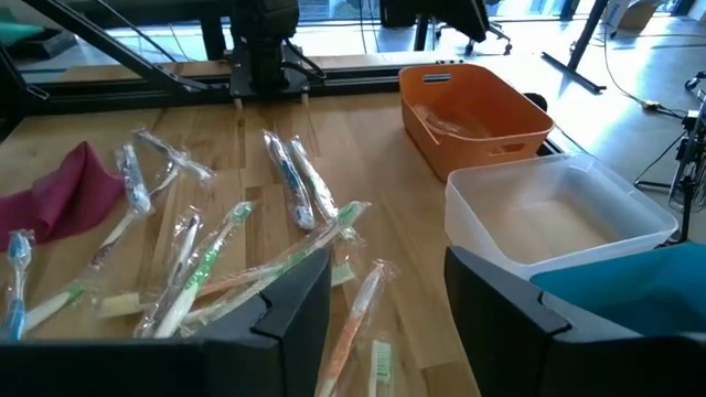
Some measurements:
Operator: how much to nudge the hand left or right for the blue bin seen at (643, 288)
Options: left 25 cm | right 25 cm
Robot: right 25 cm
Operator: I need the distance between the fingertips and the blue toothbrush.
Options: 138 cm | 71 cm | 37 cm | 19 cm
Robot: 37 cm
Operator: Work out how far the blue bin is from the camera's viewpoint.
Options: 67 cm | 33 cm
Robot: 33 cm
